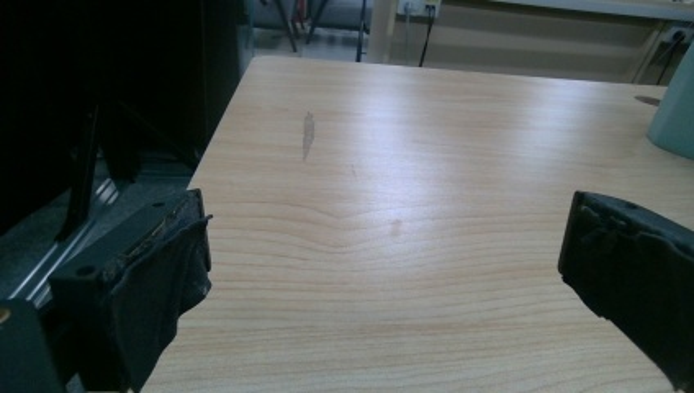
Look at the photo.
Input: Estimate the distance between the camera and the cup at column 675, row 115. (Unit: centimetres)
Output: 33.2 cm
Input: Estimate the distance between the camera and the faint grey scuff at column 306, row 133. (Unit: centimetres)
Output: 29.5 cm
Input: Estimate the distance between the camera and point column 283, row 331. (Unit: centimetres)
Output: 14.4 cm
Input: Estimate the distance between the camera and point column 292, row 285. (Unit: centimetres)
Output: 16.3 cm
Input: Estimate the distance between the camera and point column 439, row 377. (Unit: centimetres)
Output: 13.4 cm
